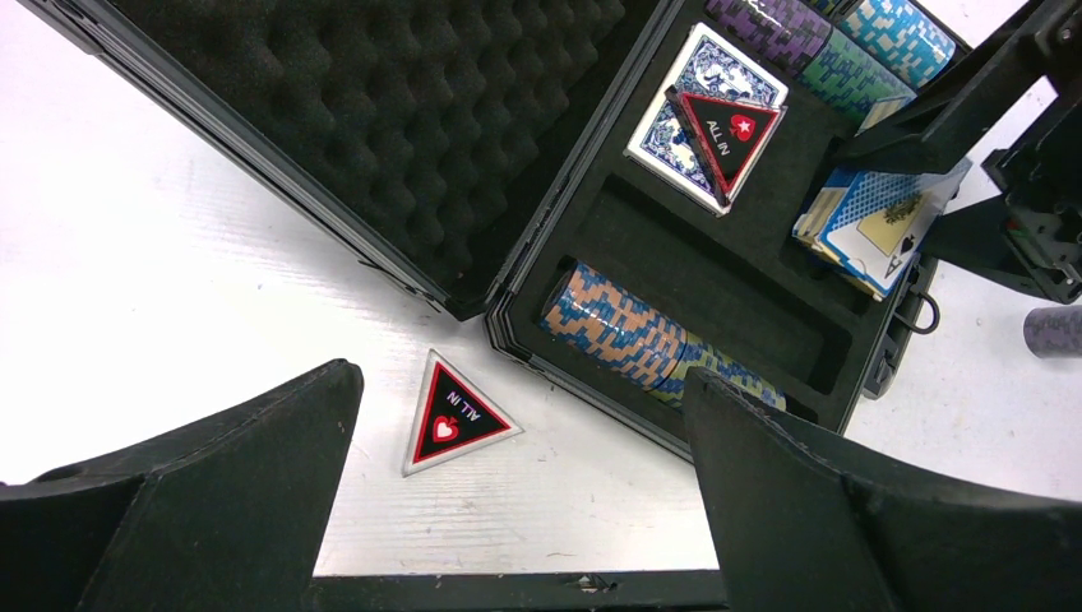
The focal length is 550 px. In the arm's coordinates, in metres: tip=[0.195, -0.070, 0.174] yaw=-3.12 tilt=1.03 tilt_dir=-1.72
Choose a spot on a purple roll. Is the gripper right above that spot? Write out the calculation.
Purple roll: pixel (778, 26)
Spot straight below the gripper: (451, 375)
Error right in the picture ~ 0.169 m
Error up in the picture ~ 0.198 m
Picture right, in the arm's axes = (cos(yaw), sin(yaw)) = (cos(-3.12), sin(-3.12)) = (-1.000, -0.022)
Picture up, in the arm's axes = (-sin(yaw), cos(yaw)) = (0.022, -1.000)
Move = error right * picture right + error up * picture up = 0.169 * (-1.000, -0.022) + 0.198 * (0.022, -1.000) = (-0.165, -0.202) m
Goal = tip + move = (0.195, -0.070) + (-0.165, -0.202) = (0.030, -0.272) m
Distance to move = sqrt((-0.165)**2 + (-0.202)**2) = 0.261 m
Lined up (within 0.02 m)? 0.261 >= 0.02, so no
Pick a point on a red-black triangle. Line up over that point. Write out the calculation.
Red-black triangle: pixel (459, 421)
Spot straight below the gripper: (451, 375)
Error right in the picture ~ 0.005 m
Error up in the picture ~ -0.025 m
Picture right, in the arm's axes = (cos(yaw), sin(yaw)) = (cos(-3.12), sin(-3.12)) = (-1.000, -0.022)
Picture up, in the arm's axes = (-sin(yaw), cos(yaw)) = (0.022, -1.000)
Move = error right * picture right + error up * picture up = 0.005 * (-1.000, -0.022) + (-0.025) * (0.022, -1.000) = (-0.006, 0.025) m
Goal = tip + move = (0.195, -0.070) + (-0.006, 0.025) = (0.189, -0.045) m
Distance to move = sqrt((-0.006)**2 + 0.025**2) = 0.026 m
Already lined up (within 0.02 m)? 0.026 >= 0.02, so no
